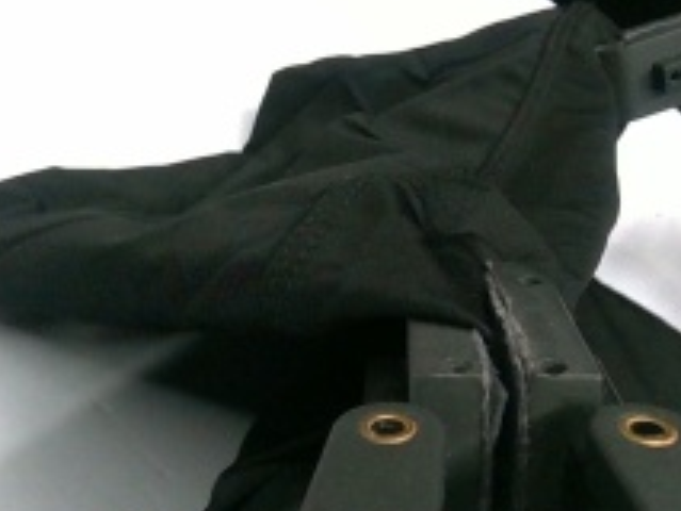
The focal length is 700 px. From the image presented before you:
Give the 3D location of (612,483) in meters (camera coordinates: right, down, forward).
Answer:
(0.026, 0.022, 0.063)

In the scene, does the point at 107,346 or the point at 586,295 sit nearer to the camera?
the point at 107,346

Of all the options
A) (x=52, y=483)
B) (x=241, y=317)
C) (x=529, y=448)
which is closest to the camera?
(x=529, y=448)

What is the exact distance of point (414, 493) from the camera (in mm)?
61

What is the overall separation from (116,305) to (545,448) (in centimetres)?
8.1

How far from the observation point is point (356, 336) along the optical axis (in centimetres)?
11.4

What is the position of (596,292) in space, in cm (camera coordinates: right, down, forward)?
(10.4, 1.5, 27.2)

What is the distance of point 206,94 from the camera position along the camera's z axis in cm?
25.6

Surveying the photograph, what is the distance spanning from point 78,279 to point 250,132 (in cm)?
11.3

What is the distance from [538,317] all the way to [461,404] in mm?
19

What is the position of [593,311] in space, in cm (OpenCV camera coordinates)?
(10.0, 2.2, 26.5)

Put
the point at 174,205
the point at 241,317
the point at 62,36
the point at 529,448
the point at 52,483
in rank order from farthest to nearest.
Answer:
the point at 62,36 → the point at 174,205 → the point at 52,483 → the point at 241,317 → the point at 529,448

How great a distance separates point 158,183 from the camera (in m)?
0.192

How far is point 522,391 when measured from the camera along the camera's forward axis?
7.9 centimetres

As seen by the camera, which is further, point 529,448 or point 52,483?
point 52,483

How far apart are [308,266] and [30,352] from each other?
10.5cm

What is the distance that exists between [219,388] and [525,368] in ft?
0.407

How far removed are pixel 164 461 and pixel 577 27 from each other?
0.163 metres

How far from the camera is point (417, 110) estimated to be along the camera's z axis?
0.596 feet

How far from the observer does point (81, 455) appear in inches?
6.47

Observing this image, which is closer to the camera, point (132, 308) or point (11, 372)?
point (132, 308)

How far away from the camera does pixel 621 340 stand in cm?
26.2

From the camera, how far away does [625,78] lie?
0.649ft
